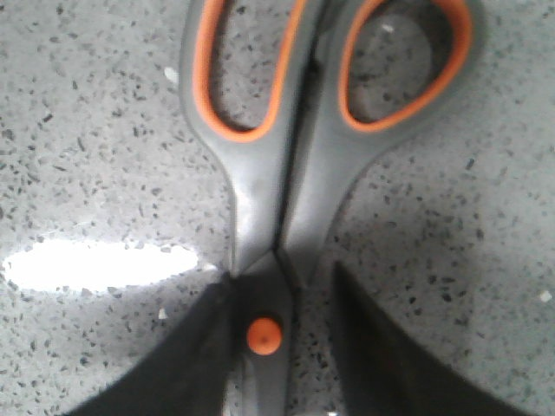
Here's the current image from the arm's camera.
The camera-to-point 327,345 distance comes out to 9.8 cm.
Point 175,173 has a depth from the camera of 12.7 cm.
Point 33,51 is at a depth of 12.4 cm.
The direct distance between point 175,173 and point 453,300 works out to 9.1 cm.
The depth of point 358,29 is 11.3 cm.
